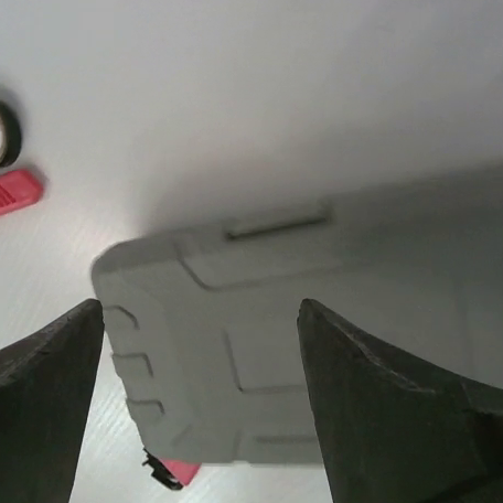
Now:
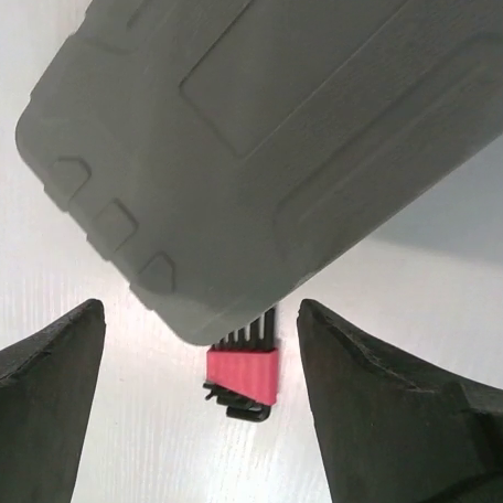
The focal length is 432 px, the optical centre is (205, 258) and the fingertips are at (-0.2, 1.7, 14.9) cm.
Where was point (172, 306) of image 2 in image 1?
[149, 431]
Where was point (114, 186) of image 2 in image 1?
[148, 347]
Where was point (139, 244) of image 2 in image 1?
[148, 387]
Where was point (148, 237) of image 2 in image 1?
[156, 389]
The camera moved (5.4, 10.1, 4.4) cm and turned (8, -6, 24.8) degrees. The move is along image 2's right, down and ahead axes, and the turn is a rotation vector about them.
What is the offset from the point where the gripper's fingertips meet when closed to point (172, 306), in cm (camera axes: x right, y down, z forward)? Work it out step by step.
Match in image 1: (149, 431)
Lens distortion: small
With the camera's turn undone = (149, 431) rotated by (-8, 6, -24.8) degrees = (287, 502)
Shift in y = 502 − 306 = 196 px
Pixels from centre = 502 − 258 = 244 px
Depth = (focal length × move down − pixels from centre × move ahead) / shift = (432 × 10.1 − 244 × 4.4) / 196 = (4363.2 − 1073.6) / 196 = 3289.6 / 196 = 16.8 cm
Right of the camera = (x − centre x) × depth / focal length = (172 − 205) × 16.8 / 432 = -1.3 cm
Down from the camera = (y − centre y) × depth / focal length = (306 − 258) × 16.8 / 432 = 1.9 cm
From the fingertips = (right, down, depth) − fingertips = (-1.3, 1.9, 16.8) − (-0.2, 1.7, 14.9) = (-1.1, 0.2, 1.9) cm
If I closed now, would that point be between the fingertips? maybe
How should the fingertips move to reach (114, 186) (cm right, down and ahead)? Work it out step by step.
Match in image 1: (148, 347)
Lens distortion: small
With the camera's turn undone = (148, 347) rotated by (-8, 6, -24.8) degrees = (248, 417)
Shift in y = 417 − 186 = 231 px
Pixels from centre = 417 − 258 = 159 px
Depth = (focal length × move down − pixels from centre × move ahead) / shift = (432 × 10.1 − 159 × 4.4) / 231 = (4363.2 − 699.6) / 231 = 3663.6 / 231 = 15.9 cm
Right of the camera = (x − centre x) × depth / focal length = (114 − 205) × 15.9 / 432 = -3.3 cm
Down from the camera = (y − centre y) × depth / focal length = (186 − 258) × 15.9 / 432 = -2.6 cm
From the fingertips = (right, down, depth) − fingertips = (-3.3, -2.6, 15.9) − (-0.2, 1.7, 14.9) = (-3.1, -4.3, 1.0) cm
If I closed now, would that point be between the fingertips? no
